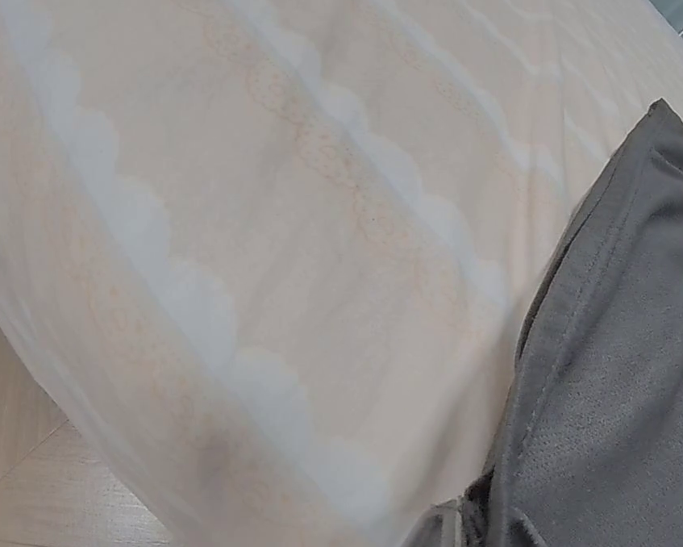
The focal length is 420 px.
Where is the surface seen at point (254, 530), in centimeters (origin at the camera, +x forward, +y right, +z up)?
(10.4, -2.7, -6.8)

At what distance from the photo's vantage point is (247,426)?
3.94 inches

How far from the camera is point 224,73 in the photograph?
0.133 metres

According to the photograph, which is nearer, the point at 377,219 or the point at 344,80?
the point at 377,219

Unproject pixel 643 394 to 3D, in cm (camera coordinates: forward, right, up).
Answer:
(13.8, 12.3, -5.1)

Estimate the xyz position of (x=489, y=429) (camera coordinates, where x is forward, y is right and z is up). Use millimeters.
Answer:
(107, 40, -44)

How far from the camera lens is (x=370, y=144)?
5.55 inches

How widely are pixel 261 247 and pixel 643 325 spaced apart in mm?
166

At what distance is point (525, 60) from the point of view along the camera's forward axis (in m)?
0.226

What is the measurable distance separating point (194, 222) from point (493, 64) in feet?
0.598

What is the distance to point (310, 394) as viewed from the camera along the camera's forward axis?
0.102 meters

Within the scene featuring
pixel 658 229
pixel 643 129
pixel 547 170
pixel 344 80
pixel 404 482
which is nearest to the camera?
pixel 404 482

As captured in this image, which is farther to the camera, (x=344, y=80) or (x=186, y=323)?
(x=344, y=80)

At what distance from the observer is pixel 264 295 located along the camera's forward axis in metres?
0.108

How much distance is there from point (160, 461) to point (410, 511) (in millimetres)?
71

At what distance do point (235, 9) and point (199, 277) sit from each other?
0.109 m

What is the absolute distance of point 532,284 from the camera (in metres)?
0.138

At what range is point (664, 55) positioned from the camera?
20.18 inches

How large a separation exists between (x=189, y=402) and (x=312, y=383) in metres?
0.031

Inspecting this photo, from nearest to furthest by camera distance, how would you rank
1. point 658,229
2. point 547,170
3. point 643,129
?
point 547,170, point 658,229, point 643,129

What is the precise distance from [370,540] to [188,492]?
0.053m

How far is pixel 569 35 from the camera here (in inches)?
11.81

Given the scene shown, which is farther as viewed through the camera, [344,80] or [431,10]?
[431,10]
